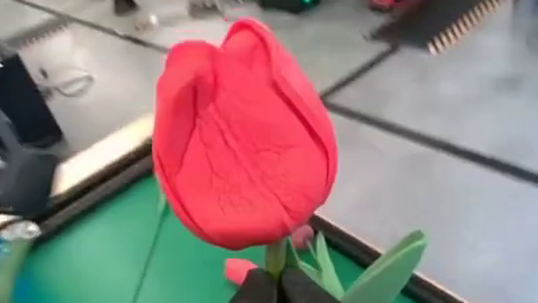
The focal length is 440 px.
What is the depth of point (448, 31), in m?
2.569
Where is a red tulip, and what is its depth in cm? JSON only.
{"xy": [245, 132], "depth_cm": 9.4}
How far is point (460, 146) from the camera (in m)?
1.857
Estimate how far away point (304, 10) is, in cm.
327.5
